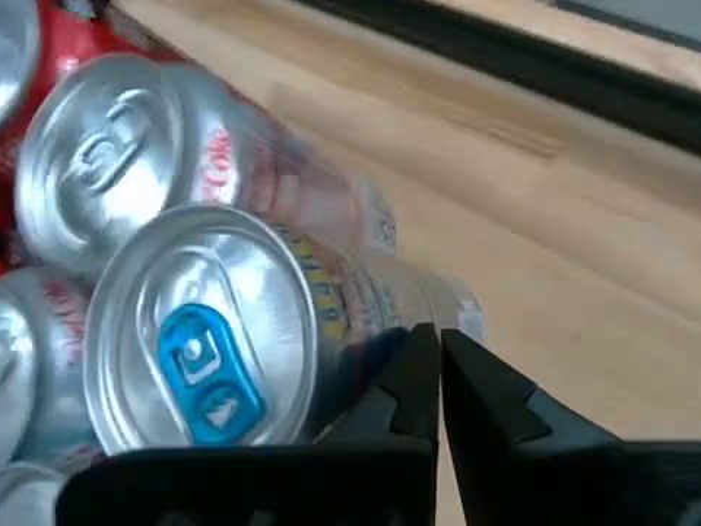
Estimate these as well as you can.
> camera to the point at (175, 238) distance pls
A: 17.5 cm
B: 9.7 cm
B
> Who is nearer to the camera, the point at (614, 374) or the blue can located at (205, 351)?
A: the point at (614, 374)
B: the blue can located at (205, 351)
B
> The point at (257, 424) closer than the point at (272, 164)?
A: Yes
B: No
A
> Please compute the straight-line distance between the blue can located at (205, 351) and the point at (175, 238).
A: 6.7 cm
B: 2.3 cm
C: 11.3 cm
D: 3.9 cm
B
> The point at (224, 120) — depth?
A: 11.2 cm
B: 22.8 cm
A
